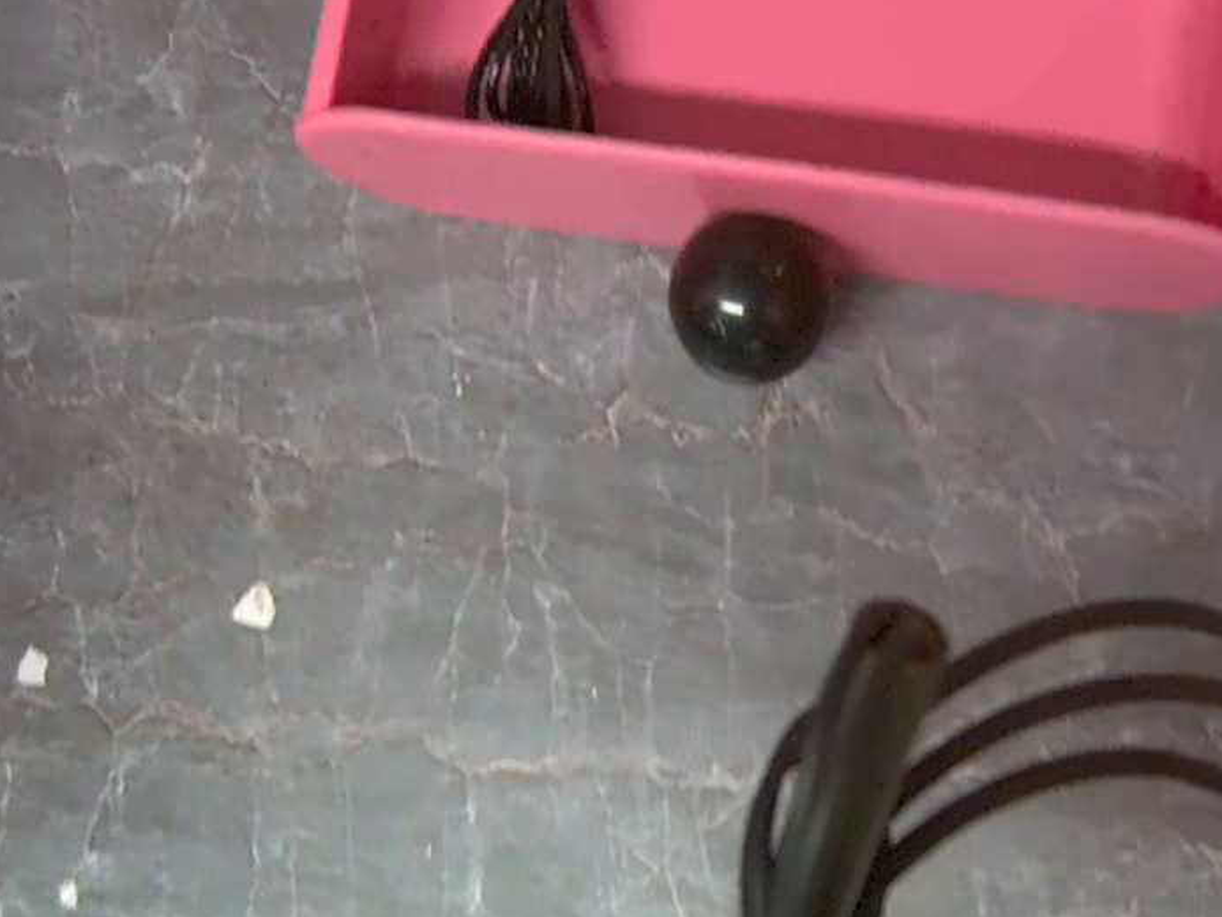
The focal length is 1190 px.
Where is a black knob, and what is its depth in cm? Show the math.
Pixel: (754, 276)
Endpoints: (670, 297), (830, 297)
Size in pixels = 830 - 670 = 160 px
True size ≈ 2.9 cm
Distance from the camera = focal length · true size / size in pixels = 1190 · 2.9 / 160 = 21.6 cm
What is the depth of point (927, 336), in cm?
24.4
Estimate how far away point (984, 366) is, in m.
0.242
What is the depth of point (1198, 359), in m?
0.238
